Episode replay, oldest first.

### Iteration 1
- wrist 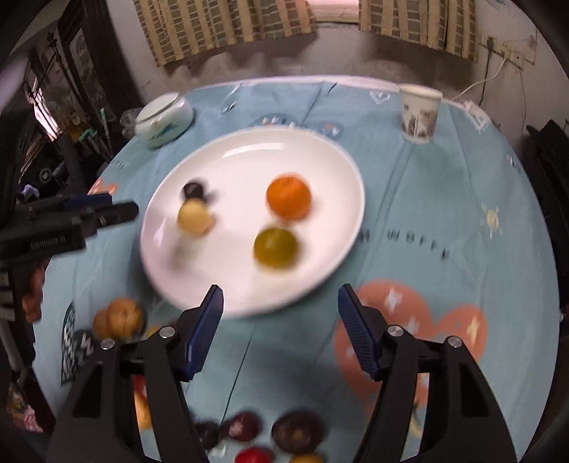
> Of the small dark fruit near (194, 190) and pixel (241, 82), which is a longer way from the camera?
That's pixel (241, 82).
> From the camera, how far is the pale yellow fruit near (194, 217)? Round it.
It's roughly 0.21 m from the lens.
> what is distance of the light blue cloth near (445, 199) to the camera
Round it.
It's roughly 0.21 m from the lens.

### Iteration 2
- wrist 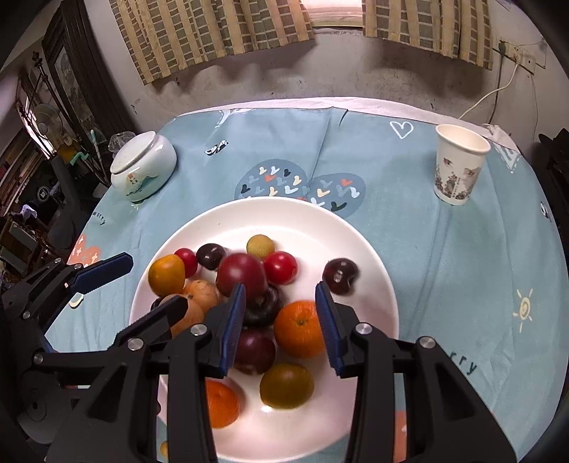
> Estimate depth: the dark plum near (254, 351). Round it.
It's about 0.14 m away.
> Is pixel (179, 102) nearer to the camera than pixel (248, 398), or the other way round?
Pretty sure it's pixel (248, 398).
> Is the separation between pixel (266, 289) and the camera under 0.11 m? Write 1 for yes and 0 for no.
0
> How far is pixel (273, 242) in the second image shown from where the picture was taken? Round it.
0.21 m or so.
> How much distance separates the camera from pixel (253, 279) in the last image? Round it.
Around 0.16 m.
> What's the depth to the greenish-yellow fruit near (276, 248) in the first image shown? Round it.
0.18 m.
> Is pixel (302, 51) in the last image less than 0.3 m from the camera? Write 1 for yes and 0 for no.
0
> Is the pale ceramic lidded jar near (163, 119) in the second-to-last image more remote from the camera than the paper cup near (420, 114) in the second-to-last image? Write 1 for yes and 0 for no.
1
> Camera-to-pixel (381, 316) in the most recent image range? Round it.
Close to 0.15 m.
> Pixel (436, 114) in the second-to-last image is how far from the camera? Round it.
Depth: 0.22 m.
